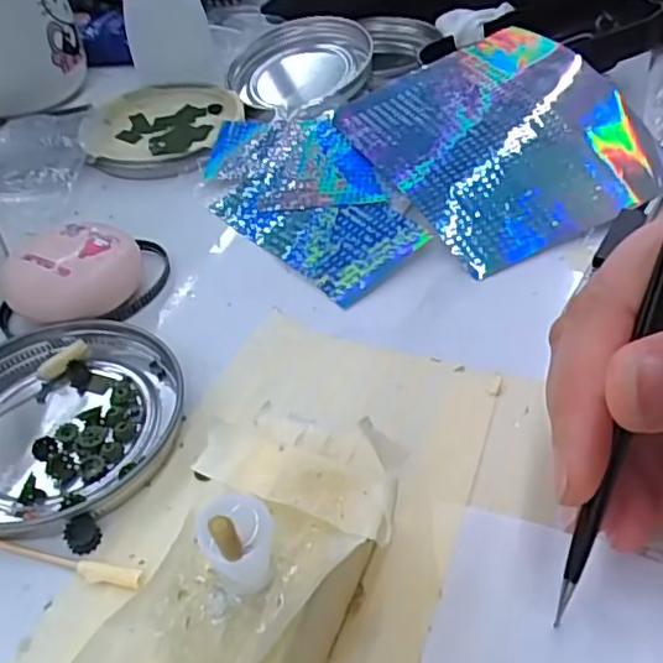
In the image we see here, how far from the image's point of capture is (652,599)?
0.165 m

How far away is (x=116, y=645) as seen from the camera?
0.131m

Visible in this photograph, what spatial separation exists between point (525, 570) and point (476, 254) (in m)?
0.124

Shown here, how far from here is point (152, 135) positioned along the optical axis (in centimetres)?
35.5

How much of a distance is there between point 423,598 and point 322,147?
0.671ft

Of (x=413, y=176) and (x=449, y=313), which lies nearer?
(x=449, y=313)

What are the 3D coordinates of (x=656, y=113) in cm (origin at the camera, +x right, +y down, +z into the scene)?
(15.5, -10.4, 33.5)

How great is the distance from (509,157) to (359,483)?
0.174 meters

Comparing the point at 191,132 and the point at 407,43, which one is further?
the point at 407,43

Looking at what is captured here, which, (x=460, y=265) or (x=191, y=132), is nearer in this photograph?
(x=460, y=265)

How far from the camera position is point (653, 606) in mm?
164

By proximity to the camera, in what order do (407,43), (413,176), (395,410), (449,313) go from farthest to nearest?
1. (407,43)
2. (413,176)
3. (449,313)
4. (395,410)

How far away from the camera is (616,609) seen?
0.165 meters

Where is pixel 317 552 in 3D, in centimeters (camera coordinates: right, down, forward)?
(-0.3, 4.6, 14.7)

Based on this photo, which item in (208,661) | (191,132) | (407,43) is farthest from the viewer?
(407,43)

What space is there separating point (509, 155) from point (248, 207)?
110 millimetres

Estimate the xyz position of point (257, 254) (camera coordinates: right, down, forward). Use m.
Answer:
(-0.029, -0.031, 0.279)

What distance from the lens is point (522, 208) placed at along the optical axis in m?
0.269

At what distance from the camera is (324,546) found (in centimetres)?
14.8

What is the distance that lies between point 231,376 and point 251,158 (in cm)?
12.5

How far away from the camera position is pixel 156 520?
193 mm

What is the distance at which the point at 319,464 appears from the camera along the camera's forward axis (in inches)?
6.35

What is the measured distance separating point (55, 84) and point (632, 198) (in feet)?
0.995
